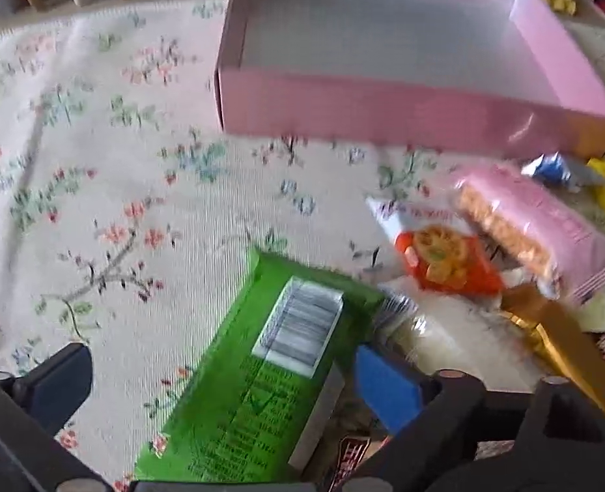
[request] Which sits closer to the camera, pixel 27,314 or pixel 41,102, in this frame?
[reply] pixel 27,314
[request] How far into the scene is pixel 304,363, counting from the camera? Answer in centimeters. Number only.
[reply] 15.1
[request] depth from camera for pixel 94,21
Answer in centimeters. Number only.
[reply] 32.9
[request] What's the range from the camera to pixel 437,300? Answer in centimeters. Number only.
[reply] 18.8
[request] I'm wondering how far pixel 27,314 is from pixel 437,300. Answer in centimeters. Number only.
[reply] 17.9
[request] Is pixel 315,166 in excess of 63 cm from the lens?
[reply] Nope
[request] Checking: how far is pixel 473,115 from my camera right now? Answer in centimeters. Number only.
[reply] 24.5
